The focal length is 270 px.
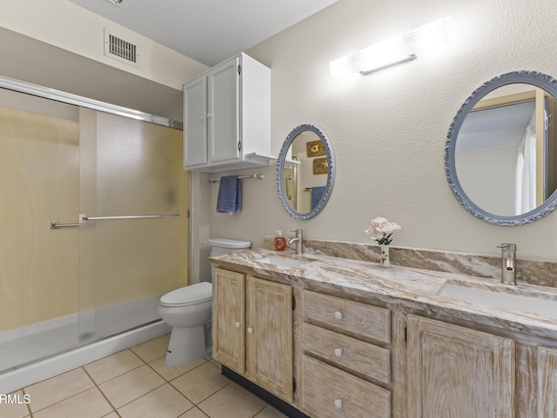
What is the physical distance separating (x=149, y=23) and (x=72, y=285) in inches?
91.7

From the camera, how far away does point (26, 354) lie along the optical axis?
6.14 feet

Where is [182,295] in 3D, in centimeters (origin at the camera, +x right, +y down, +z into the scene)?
(-74, 66, 206)

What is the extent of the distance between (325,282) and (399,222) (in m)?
0.62

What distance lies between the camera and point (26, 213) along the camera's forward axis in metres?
2.24

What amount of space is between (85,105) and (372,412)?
8.54ft

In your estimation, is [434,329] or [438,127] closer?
[434,329]

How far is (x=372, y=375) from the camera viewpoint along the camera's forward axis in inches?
43.1

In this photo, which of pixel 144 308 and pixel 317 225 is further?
pixel 144 308

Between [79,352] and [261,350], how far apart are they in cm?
143

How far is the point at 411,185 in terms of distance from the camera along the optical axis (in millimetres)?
1488

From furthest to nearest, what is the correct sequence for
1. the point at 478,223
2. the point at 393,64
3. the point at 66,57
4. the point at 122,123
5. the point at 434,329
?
the point at 122,123 → the point at 66,57 → the point at 393,64 → the point at 478,223 → the point at 434,329

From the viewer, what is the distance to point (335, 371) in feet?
3.94

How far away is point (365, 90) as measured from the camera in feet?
5.40

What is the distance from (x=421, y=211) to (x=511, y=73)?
2.36 ft

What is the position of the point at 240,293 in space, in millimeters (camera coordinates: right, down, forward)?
(-225, 492, 1565)

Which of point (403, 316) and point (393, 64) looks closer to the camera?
point (403, 316)

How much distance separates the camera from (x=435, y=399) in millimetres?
956

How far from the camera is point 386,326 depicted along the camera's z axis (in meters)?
1.06

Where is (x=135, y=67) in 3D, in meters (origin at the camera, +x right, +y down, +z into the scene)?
(-1.13, -1.12, 2.11)

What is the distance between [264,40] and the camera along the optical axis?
2159 mm

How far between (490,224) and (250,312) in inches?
50.8

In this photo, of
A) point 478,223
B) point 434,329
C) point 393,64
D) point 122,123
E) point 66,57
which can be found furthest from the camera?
point 122,123
